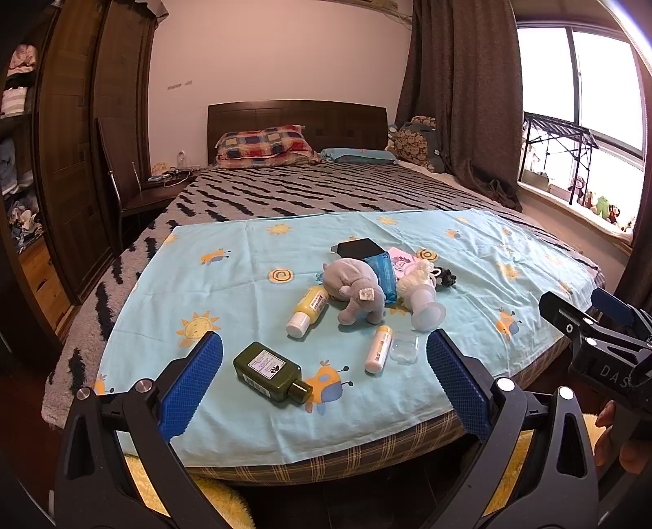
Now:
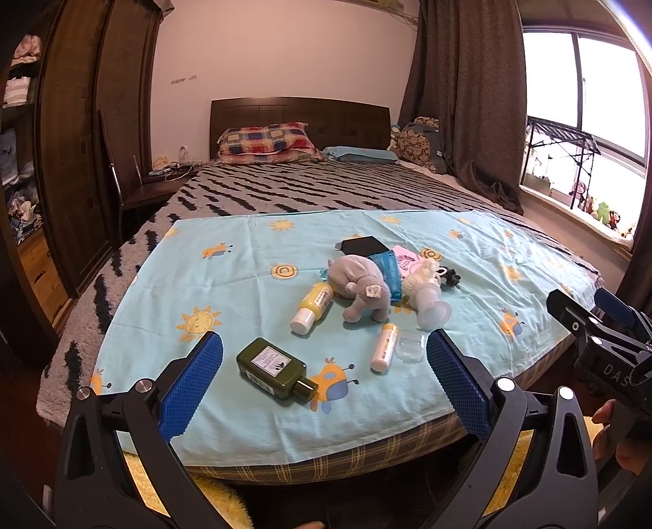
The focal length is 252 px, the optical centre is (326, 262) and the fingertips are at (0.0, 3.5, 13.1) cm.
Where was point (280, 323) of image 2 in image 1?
[276, 327]
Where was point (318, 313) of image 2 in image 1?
[313, 316]
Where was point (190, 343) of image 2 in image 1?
[189, 347]
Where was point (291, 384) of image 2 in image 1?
[286, 386]
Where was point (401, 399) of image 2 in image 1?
[395, 400]
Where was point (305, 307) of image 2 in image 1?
[300, 311]
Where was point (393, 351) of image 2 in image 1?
[387, 353]
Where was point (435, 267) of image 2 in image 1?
[429, 269]
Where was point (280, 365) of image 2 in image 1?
[275, 368]
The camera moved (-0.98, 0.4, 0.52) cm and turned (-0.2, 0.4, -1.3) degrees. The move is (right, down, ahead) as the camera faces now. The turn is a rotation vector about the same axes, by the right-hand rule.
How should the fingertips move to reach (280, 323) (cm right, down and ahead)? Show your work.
Match in image 1: (276, 327)
Lens distortion: small
Without the rotation = (276, 327) rotated by (0.2, -0.4, 1.3) degrees = (273, 325)
Parallax in x = 273 - 280 = -7 px, too small to triangulate
Depth by eye: about 30.2 cm
Right of the camera: about -5.8 cm
Down from the camera: about 7.6 cm
Offset = (right, down, depth) - fingertips = (-5.8, 7.6, 30.2) - (0.0, 3.5, 13.1) = (-5.8, 4.1, 17.1) cm
Between the fingers? no
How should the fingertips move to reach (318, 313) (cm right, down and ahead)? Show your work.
Match in image 1: (313, 316)
Lens distortion: small
Without the rotation = (313, 316) rotated by (0.2, -0.4, 1.3) degrees = (310, 315)
Parallax in x = 310 - 318 = -8 px, too small to triangulate
Depth by eye: about 30.1 cm
Right of the camera = (x - centre x) * depth / focal length = (318 - 326) * 30.1 / 252 = -1.0 cm
Down from the camera = (y - centre y) * depth / focal length = (313 - 262) * 30.1 / 252 = 6.1 cm
Offset = (right, down, depth) - fingertips = (-1.0, 6.1, 30.1) - (0.0, 3.5, 13.1) = (-1.0, 2.6, 17.0) cm
Between the fingers? no
